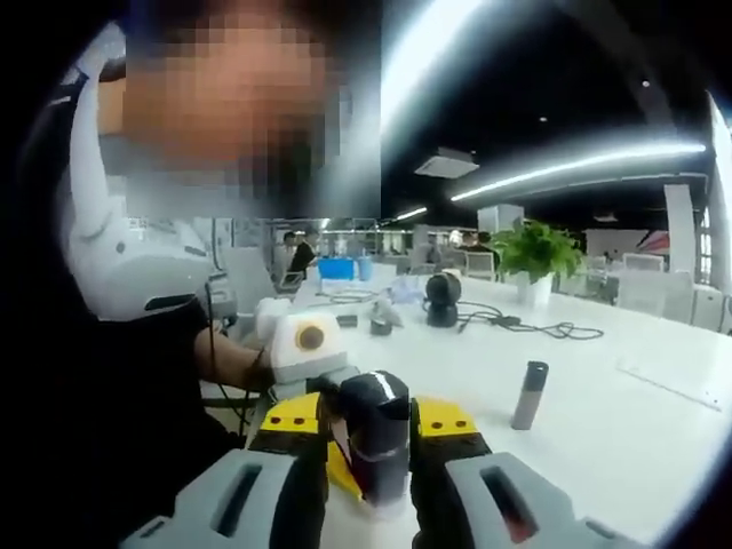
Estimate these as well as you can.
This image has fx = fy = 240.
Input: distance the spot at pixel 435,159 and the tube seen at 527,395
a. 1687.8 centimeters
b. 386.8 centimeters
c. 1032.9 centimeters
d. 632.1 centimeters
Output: b.
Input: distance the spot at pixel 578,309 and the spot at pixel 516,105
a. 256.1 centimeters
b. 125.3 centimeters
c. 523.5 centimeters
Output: a.
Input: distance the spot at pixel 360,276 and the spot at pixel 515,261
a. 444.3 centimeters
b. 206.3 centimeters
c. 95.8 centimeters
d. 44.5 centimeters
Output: c.
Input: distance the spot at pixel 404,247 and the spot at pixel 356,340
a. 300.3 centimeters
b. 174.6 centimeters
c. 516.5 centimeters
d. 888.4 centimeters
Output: c.
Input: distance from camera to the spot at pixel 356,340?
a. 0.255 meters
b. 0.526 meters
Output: b.
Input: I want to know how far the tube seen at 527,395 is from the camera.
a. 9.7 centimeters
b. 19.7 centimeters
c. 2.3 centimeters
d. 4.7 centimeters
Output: b.
